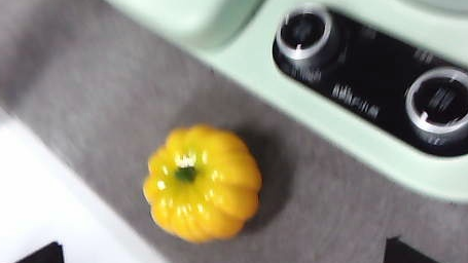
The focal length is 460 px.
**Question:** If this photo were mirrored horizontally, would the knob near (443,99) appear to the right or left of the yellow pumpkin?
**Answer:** Left.

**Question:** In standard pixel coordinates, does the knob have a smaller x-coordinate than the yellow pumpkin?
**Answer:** No.

